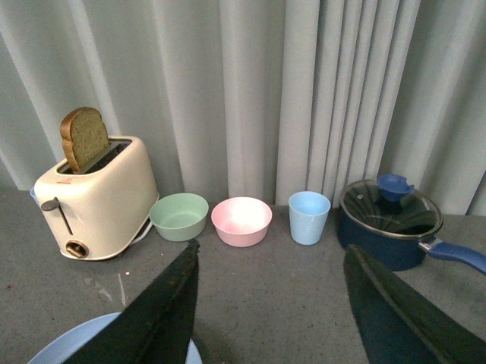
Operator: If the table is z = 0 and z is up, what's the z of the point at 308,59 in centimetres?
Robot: It's 30.9 centimetres up.
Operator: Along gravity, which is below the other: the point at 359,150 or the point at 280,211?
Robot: The point at 280,211 is lower.
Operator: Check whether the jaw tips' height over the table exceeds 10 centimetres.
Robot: yes
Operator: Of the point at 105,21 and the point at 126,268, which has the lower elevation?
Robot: The point at 126,268 is lower.
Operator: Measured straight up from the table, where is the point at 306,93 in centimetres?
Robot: It's 25.4 centimetres up.
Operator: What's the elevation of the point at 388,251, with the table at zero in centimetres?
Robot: Its height is 4.6 centimetres.
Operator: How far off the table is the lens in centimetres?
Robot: The camera is at 39.7 centimetres.
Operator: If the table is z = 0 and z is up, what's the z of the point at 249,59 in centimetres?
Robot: Its height is 30.7 centimetres.
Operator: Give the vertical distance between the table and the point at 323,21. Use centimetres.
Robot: Its height is 36.3 centimetres.
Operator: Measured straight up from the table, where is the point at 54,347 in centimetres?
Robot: Its height is 3.7 centimetres.
